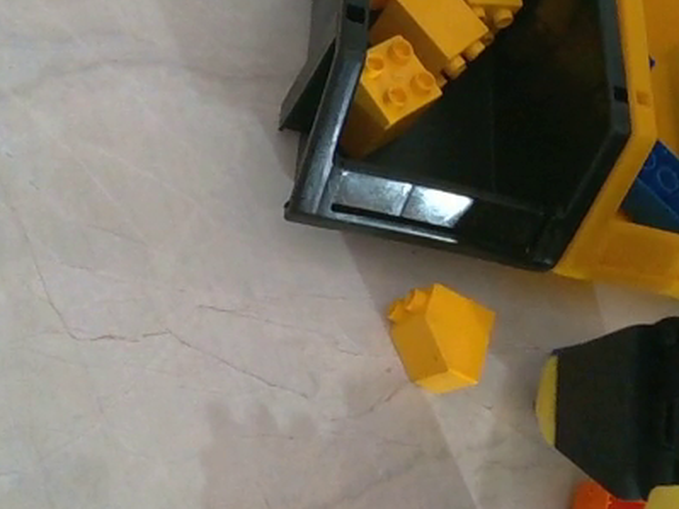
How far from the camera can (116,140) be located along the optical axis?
10.51 inches

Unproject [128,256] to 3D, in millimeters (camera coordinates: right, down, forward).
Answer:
(-82, 1, 254)

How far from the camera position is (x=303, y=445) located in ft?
0.839

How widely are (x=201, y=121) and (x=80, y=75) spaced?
0.052 metres

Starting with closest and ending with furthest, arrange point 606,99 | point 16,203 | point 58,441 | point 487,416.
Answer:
point 58,441, point 16,203, point 606,99, point 487,416

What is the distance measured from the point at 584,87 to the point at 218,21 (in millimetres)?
161

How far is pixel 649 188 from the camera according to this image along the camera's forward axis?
1.085 feet

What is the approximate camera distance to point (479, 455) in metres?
0.282

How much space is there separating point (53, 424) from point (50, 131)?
11.3 centimetres

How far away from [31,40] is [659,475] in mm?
284

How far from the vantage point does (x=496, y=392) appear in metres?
0.296

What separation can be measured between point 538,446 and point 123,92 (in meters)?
0.234

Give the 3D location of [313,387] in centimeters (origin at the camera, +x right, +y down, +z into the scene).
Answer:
(-1.0, 5.3, 26.5)

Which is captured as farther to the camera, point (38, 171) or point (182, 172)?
point (182, 172)

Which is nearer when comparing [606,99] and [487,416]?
[606,99]

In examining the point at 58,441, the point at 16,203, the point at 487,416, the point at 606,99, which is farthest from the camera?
the point at 487,416

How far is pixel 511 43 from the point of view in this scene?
33.9cm

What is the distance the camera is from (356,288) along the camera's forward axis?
286 millimetres

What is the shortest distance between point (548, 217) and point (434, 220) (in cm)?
4.8

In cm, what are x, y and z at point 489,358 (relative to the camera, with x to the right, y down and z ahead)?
(6.6, 4.6, 30.0)

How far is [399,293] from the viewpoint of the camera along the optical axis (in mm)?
293

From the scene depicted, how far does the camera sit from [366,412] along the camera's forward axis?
10.63 inches

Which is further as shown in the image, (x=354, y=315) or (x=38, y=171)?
(x=354, y=315)
